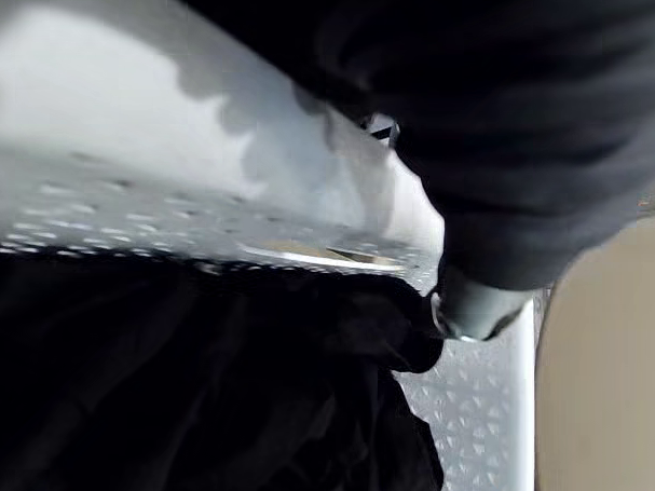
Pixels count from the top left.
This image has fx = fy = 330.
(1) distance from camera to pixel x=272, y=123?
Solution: roughly 7 centimeters
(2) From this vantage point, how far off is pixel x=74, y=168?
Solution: roughly 5 centimeters
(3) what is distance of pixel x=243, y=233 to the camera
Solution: roughly 9 centimeters
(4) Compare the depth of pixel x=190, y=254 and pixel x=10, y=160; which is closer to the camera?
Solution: pixel x=10, y=160
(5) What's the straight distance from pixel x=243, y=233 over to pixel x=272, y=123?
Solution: roughly 4 centimeters
